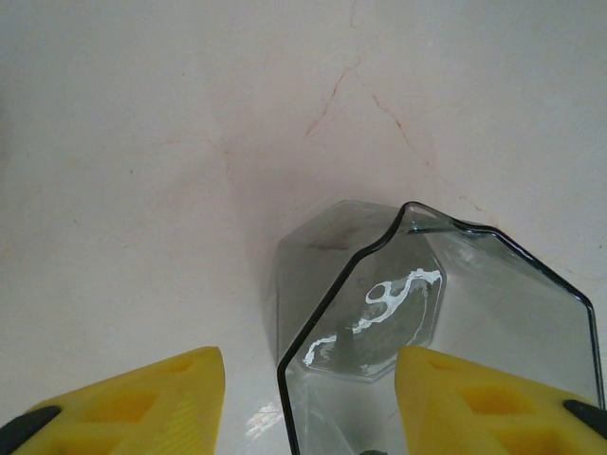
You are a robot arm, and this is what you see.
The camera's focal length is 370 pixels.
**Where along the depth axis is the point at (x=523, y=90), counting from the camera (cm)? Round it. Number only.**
18

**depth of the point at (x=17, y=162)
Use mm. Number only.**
164

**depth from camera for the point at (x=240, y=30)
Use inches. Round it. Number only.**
7

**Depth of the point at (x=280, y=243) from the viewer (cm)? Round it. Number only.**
18

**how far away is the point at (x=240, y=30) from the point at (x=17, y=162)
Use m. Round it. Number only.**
0.12

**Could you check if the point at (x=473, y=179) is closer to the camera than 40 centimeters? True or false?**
true

